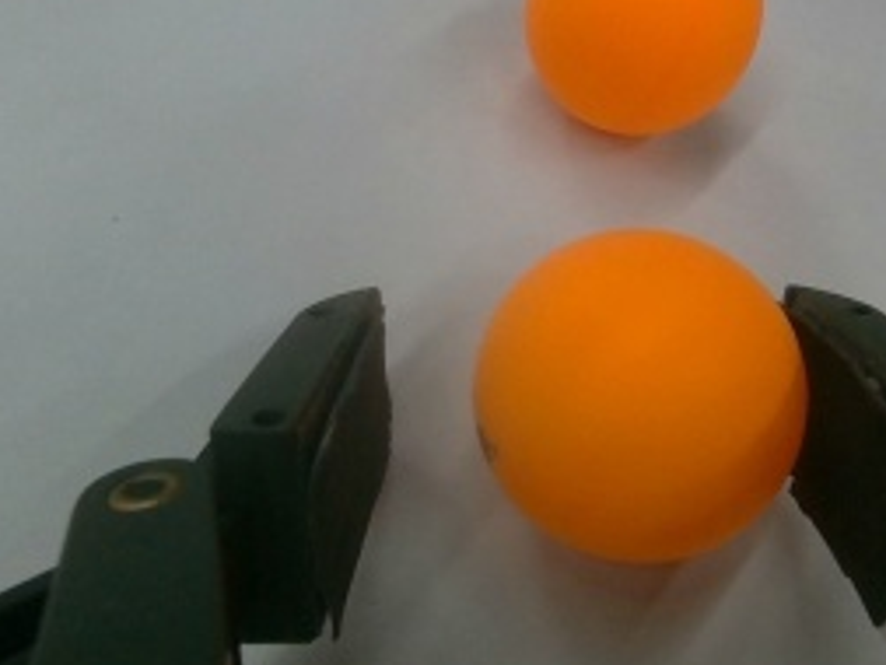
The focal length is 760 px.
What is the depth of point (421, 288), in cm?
12.3
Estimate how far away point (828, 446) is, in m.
0.081
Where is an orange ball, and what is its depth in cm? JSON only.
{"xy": [639, 393], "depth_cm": 6.9}
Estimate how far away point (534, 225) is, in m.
0.131
